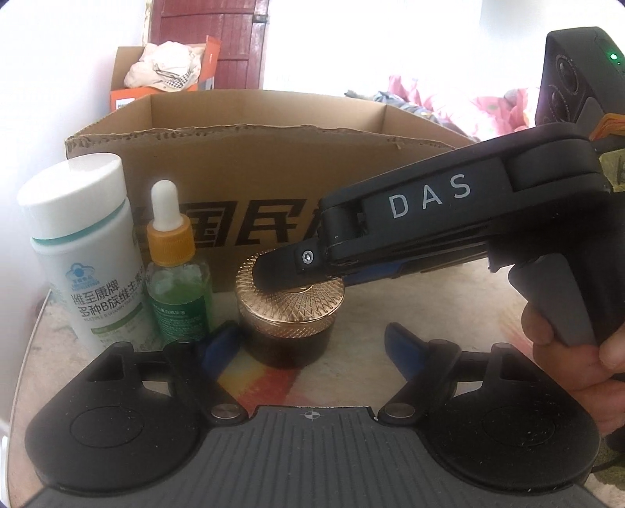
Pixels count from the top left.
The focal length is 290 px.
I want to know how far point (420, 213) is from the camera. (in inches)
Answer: 2.7 inches
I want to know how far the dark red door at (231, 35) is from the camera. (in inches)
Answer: 55.1 inches
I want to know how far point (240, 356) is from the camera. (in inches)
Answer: 6.0 inches
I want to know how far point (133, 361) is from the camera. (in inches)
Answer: 3.0 inches
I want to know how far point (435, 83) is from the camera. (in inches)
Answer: 33.9 inches
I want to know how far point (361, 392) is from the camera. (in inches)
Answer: 5.7 inches
